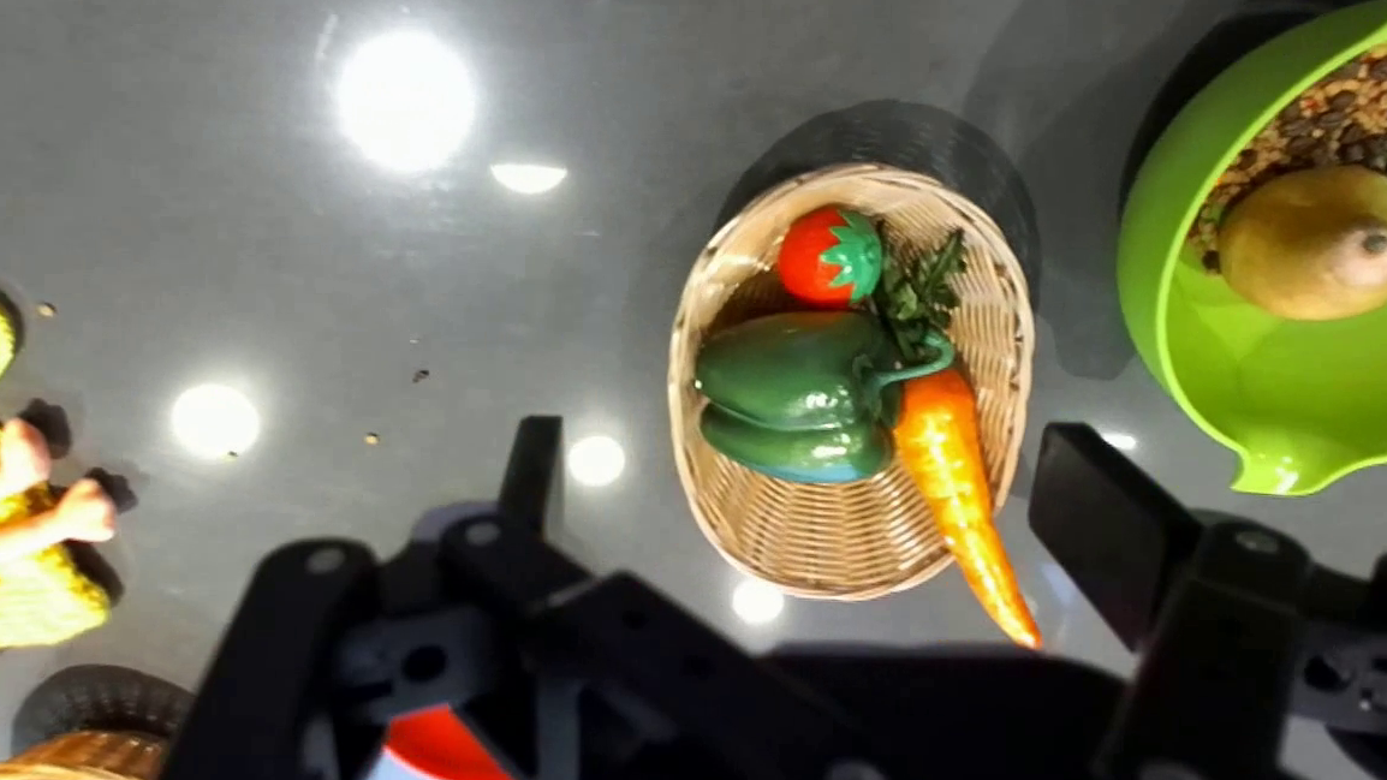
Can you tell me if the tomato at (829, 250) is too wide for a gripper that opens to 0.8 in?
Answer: yes
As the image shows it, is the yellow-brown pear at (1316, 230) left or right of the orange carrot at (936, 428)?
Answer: right
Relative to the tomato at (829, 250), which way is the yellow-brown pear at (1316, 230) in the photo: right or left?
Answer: right
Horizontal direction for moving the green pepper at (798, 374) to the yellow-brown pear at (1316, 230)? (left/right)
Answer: right
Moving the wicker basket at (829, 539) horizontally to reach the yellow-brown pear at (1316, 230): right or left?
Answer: right
